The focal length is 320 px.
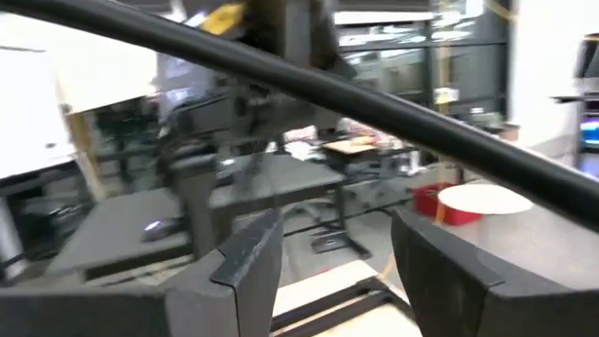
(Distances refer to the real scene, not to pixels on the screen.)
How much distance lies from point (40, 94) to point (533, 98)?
16.621 feet

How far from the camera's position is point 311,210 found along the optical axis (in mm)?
3199

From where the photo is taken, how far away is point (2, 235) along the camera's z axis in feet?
7.95

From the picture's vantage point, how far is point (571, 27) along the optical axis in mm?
3294

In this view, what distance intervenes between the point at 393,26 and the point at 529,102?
1958 millimetres

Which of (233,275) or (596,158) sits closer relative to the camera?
(233,275)

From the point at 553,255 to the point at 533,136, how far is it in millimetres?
2408

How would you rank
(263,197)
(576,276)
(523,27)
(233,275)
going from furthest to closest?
(523,27) > (576,276) > (263,197) > (233,275)

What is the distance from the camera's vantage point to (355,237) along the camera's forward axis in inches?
105.61

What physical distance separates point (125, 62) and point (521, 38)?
4.50m

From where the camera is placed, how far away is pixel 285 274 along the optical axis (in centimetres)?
226.0

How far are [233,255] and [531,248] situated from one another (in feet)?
8.94

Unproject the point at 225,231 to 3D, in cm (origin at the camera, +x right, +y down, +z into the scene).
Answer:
(-20.2, 17.2, 87.1)

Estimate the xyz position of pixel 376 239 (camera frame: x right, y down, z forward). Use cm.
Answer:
(64.1, 58.6, 259.5)

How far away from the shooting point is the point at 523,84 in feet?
12.70

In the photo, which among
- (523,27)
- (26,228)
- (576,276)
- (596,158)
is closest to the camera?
(576,276)

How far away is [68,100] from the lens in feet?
8.79

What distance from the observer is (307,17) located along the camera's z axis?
0.662 feet

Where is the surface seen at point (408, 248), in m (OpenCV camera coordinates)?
(0.031, 0.023, 0.089)

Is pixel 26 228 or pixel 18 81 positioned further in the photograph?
pixel 26 228

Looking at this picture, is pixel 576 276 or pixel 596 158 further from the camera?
pixel 596 158

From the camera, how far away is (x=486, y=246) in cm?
226.2

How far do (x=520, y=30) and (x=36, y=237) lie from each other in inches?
220.84
